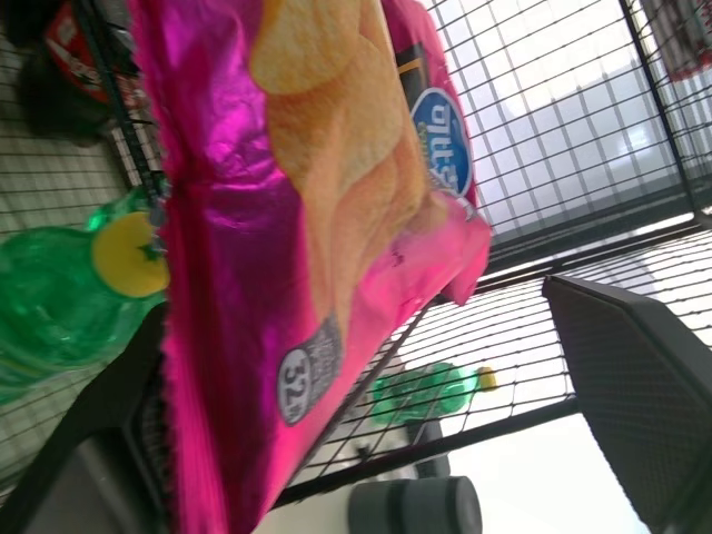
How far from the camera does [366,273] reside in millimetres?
95

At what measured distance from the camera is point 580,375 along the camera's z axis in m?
0.090

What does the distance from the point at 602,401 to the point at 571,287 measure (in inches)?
0.92

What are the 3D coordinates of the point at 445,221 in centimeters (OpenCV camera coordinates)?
(3.0, -1.4, 13.7)

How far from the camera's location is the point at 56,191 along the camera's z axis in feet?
1.005

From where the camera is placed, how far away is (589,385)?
86mm

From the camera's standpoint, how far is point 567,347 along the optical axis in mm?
95

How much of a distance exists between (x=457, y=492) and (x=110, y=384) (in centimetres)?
44.8

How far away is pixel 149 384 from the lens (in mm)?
64

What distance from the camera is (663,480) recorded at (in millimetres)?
65

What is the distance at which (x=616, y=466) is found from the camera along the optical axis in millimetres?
78

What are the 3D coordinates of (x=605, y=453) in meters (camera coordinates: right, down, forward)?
(0.048, 0.035, 0.081)

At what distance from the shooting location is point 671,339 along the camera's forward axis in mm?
66

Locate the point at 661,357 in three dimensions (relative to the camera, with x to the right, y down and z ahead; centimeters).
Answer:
(4.6, 1.4, 6.4)

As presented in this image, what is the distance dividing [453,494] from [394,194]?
1.376ft

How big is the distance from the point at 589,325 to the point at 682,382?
2.4 cm

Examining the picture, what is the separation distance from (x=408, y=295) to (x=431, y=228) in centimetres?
2.3

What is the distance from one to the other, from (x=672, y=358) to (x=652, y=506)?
0.025 meters
